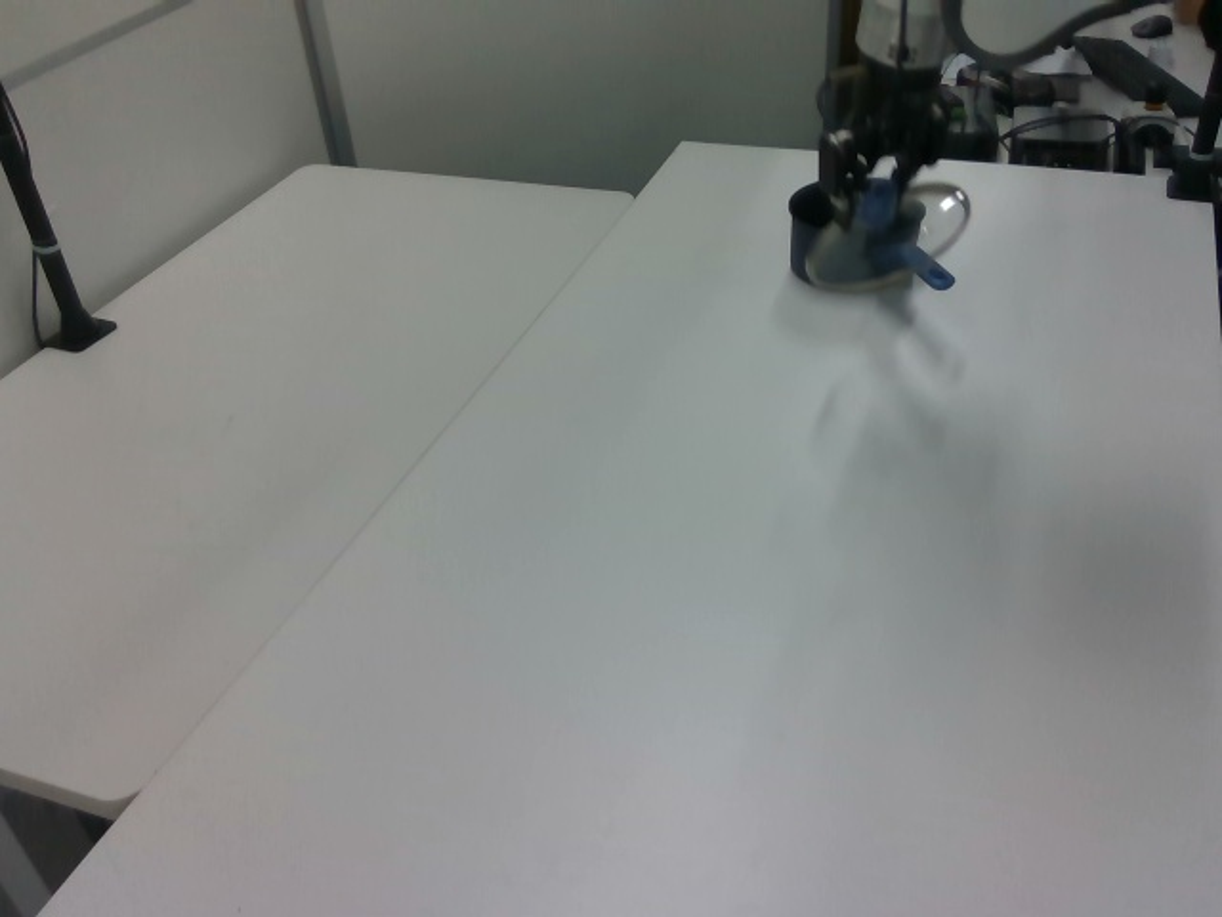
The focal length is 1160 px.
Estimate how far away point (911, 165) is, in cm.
115.0
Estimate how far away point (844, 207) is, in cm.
115.1
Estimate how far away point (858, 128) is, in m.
1.08
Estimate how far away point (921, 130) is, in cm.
114.5
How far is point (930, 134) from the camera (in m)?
1.14
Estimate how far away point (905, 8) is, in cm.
98.6
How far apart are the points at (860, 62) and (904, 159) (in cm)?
11.8
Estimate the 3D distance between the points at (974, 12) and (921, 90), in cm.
17.1
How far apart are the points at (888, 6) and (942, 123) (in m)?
0.17
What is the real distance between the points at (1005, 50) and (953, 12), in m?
0.05
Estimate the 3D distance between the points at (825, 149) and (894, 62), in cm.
10.6
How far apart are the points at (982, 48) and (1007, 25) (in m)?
0.03
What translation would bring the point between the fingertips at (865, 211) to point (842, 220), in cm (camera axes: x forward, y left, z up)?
-1.8, 2.7, -1.3
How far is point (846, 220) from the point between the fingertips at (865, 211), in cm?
3.5
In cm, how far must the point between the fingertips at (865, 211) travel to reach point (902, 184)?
4.3
